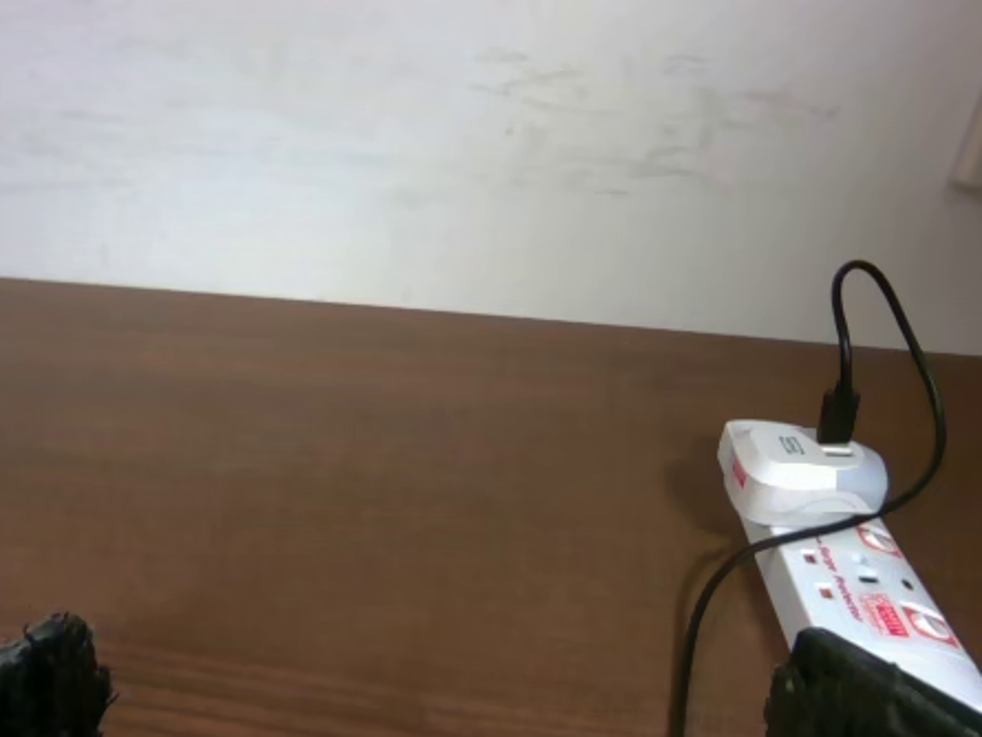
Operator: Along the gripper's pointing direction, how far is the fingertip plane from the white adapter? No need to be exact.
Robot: 18 centimeters
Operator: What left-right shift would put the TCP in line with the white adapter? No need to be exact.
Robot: right 17 centimeters
